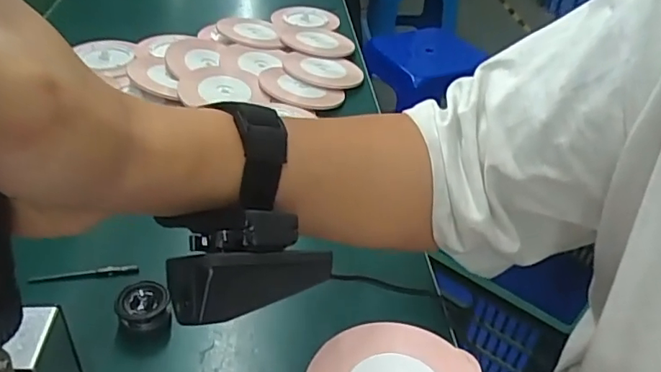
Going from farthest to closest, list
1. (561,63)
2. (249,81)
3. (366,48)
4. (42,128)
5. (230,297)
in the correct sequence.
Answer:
(366,48), (249,81), (561,63), (230,297), (42,128)

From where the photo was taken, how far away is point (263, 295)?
0.789ft

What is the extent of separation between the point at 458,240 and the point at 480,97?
8.7cm

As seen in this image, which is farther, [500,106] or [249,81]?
[249,81]

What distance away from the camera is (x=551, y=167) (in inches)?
11.38

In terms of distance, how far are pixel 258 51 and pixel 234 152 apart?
1.606 feet

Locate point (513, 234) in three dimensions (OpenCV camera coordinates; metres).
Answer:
(0.111, 0.030, 0.339)

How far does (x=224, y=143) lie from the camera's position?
23.3 cm

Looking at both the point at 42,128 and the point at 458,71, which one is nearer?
the point at 42,128

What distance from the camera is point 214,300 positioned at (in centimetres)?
22.3

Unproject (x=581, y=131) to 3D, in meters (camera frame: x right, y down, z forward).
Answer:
(0.120, -0.026, 0.267)

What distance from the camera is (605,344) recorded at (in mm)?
296

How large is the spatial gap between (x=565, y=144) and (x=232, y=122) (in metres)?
0.164

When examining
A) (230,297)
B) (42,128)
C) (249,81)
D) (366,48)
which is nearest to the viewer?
(42,128)

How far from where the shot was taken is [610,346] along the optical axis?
294mm

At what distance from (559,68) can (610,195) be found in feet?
0.227

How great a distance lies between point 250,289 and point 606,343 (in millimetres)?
195

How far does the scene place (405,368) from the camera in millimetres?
323

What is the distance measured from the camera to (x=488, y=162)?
1.007ft

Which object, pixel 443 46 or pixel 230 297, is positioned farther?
pixel 443 46

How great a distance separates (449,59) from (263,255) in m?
1.271

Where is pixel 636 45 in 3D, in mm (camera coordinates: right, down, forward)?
(134, -61, 244)

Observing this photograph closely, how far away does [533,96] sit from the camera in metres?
0.289
